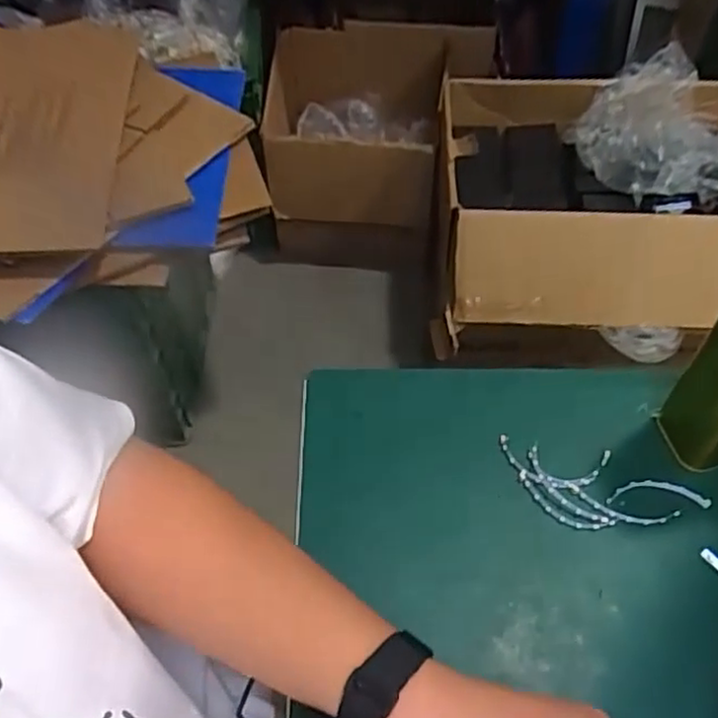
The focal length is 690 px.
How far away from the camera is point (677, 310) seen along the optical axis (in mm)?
1153

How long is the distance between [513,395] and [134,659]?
321mm

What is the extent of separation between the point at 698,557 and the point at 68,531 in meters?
0.40

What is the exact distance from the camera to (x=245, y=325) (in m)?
1.71

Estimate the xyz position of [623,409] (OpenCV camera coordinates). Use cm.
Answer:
(20.5, 4.4, 52.3)

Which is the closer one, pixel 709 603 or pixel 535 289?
pixel 709 603

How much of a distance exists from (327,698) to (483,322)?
93.7 cm

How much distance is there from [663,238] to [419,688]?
101.2 centimetres

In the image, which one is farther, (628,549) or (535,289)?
(535,289)

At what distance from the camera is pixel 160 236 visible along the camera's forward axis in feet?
3.48

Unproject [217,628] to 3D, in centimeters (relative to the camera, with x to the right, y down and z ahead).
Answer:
(-7.6, 15.0, 36.0)

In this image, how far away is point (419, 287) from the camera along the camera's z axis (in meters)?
1.64

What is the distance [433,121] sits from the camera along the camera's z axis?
5.180 feet

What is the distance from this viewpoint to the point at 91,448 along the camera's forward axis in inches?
14.43

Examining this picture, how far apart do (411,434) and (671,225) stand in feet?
2.68

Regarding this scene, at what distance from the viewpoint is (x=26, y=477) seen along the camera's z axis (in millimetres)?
325

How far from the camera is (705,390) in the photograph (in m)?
0.48

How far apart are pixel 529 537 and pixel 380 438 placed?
136mm

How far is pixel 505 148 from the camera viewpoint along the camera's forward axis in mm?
1492

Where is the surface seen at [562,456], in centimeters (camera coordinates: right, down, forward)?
(15.1, 7.6, 49.4)
